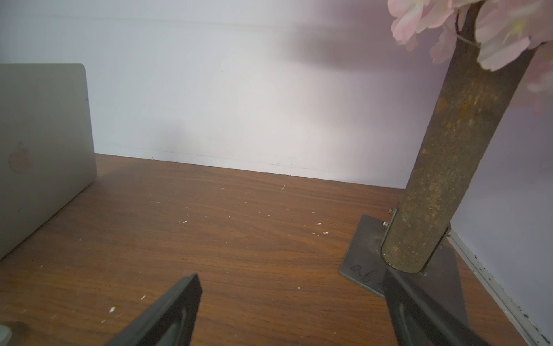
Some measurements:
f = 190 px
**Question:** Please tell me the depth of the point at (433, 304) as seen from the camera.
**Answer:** Around 7.2 centimetres

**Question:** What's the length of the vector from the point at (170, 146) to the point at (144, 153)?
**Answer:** Around 9.0 centimetres

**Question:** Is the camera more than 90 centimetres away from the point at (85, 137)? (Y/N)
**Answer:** N

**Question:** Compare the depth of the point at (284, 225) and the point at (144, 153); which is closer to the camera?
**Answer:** The point at (284, 225)

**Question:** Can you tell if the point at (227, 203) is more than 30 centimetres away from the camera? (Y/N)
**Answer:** Y

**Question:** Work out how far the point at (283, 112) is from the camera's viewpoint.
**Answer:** Around 44.3 centimetres

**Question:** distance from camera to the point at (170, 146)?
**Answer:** Around 52.0 centimetres

